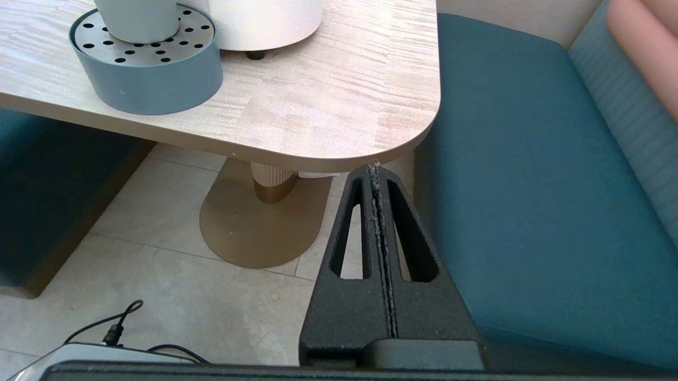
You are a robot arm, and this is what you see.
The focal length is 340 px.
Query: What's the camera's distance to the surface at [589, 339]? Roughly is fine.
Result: 56 centimeters
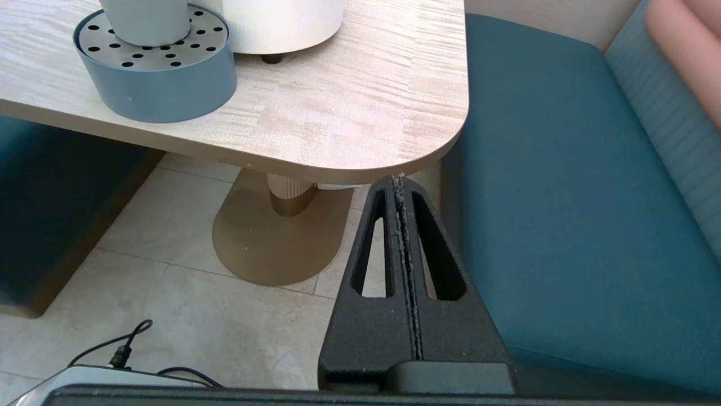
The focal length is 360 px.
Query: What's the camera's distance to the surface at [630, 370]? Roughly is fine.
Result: 56 centimeters
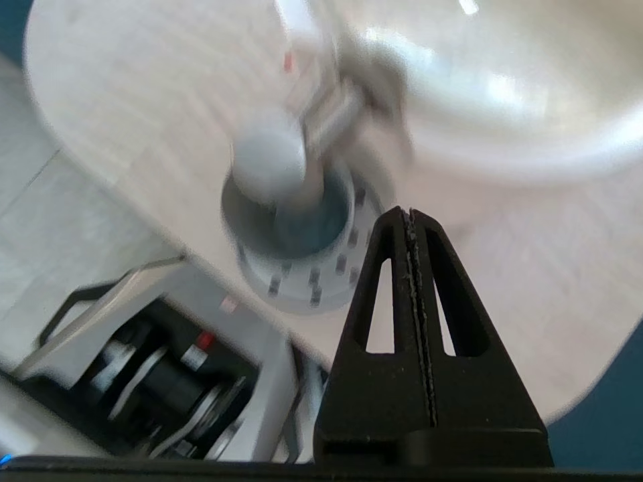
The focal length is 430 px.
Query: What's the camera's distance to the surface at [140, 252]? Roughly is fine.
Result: 126 centimeters
